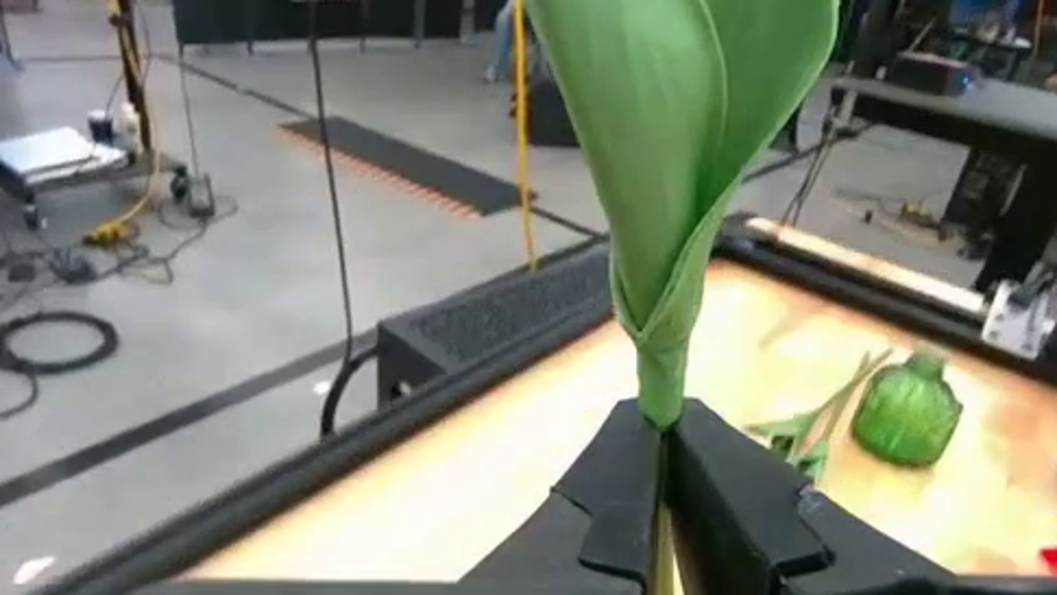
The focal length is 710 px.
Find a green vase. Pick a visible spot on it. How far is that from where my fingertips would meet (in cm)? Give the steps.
Where the fingertips would meet: at (655, 444), depth ≈ 11.0 cm
Green vase: at (912, 410), depth ≈ 50.0 cm
Forward = object depth - fingertip depth = 50.0 - 11.0 = 39.0 cm
Right of the fingertips ≈ 21.9 cm
Down from the fingertips ≈ 4.5 cm
Distance = sqrt(forward^2 + right^2 + down^2) = sqrt(39.0^2 + 21.9^2 + 4.5^2) = 45.0 cm
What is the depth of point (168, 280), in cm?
225.5
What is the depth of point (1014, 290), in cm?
77.9
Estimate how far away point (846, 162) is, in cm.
481.8
